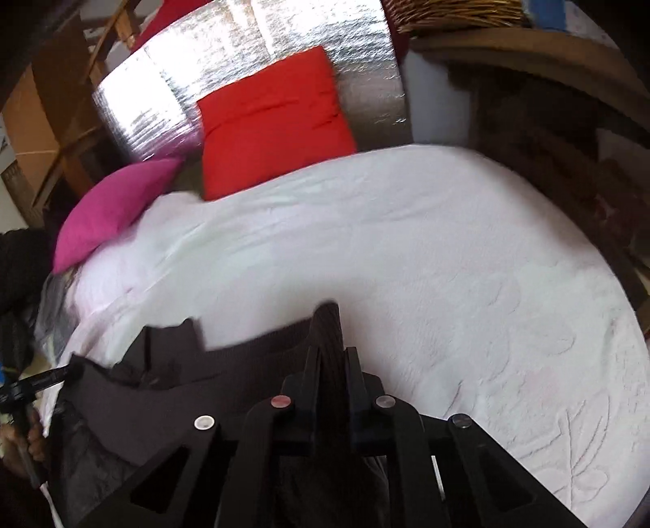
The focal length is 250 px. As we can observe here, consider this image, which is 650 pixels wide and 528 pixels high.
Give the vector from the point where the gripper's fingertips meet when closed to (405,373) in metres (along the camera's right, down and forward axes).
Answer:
(0.059, 0.032, 0.054)

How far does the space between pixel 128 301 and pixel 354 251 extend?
44.0cm

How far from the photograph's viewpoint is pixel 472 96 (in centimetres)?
54.0

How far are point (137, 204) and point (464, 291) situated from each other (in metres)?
0.634

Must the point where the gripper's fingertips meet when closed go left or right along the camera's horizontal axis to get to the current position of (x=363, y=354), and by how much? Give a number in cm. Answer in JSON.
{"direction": "right", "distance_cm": 2.8}

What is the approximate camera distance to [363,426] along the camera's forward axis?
0.070 m

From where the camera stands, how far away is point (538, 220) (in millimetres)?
243

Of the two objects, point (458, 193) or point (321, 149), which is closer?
point (458, 193)

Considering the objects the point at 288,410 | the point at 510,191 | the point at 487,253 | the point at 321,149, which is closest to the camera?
the point at 288,410

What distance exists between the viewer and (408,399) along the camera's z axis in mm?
169

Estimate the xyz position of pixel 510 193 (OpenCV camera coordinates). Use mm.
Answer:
(277, -141, 289)

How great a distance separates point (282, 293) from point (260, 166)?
1.345ft

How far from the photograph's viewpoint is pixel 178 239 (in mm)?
440

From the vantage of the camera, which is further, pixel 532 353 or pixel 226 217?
pixel 226 217

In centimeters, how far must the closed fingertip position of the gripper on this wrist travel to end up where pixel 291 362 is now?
6.5

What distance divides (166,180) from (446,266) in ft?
2.323

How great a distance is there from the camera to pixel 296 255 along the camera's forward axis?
301 mm

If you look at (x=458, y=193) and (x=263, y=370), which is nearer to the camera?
(x=263, y=370)

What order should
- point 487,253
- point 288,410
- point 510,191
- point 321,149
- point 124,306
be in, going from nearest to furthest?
point 288,410
point 487,253
point 510,191
point 124,306
point 321,149

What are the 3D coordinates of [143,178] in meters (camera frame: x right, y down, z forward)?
(-0.478, -0.278, 0.465)

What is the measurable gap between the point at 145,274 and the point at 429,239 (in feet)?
1.671

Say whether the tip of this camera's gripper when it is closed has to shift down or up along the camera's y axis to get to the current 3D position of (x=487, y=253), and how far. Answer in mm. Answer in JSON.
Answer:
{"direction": "up", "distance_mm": 72}

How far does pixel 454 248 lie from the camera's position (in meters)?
0.249

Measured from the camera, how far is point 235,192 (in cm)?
54.5

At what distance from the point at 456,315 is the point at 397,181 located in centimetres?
25.5

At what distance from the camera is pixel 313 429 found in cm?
6.8

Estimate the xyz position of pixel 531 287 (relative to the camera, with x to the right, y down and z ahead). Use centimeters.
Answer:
(20.5, 0.2, 19.3)
